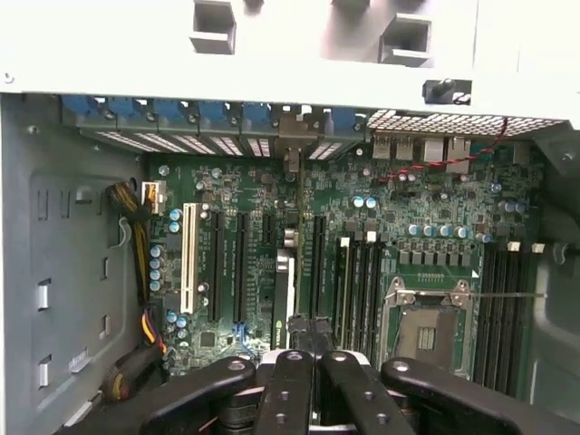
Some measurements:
Along the camera's viewing axis, the spot at pixel (564, 356) is 270 millimeters out.
Looking through the camera, the gpu near (282, 295) is about 226 millimeters away.
The image puts the green motherboard near (408, 217) at a depth of 292 millimeters.
By my estimate, the spot at pixel (411, 243) is 292 millimeters from the camera.
